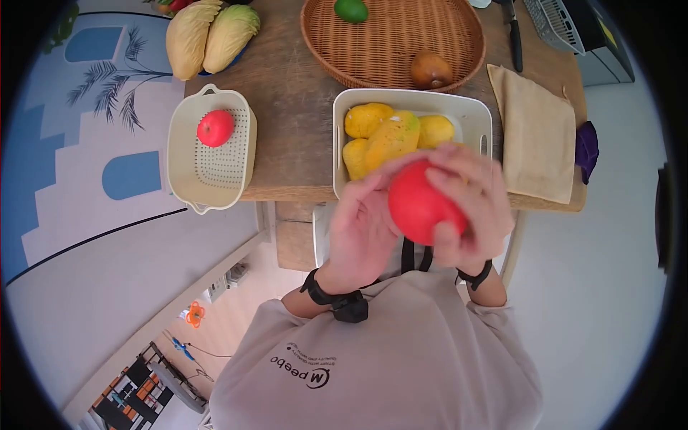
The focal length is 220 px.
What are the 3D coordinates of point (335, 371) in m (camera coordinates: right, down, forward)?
(-0.002, 0.179, 0.211)

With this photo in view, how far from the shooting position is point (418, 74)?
276 mm

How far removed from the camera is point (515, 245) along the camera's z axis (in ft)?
3.741

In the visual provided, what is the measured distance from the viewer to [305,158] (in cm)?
40.7

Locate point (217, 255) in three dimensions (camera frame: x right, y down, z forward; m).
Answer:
(-0.505, 0.158, 0.829)

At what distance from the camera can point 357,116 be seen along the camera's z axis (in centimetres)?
31.0

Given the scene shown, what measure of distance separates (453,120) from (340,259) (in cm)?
33.1

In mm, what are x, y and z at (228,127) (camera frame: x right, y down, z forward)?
(-214, -177, 371)

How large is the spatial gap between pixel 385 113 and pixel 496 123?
0.828ft

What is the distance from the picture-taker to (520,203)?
36.8 centimetres

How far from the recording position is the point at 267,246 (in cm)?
134.6

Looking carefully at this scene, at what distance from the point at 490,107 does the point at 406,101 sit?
0.632 feet

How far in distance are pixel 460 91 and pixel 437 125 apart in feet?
0.448

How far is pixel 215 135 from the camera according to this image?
1.199 feet

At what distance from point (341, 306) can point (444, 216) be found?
18.4 centimetres

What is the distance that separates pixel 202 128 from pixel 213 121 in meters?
0.029

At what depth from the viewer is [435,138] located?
29.6cm

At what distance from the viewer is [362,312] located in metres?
0.262
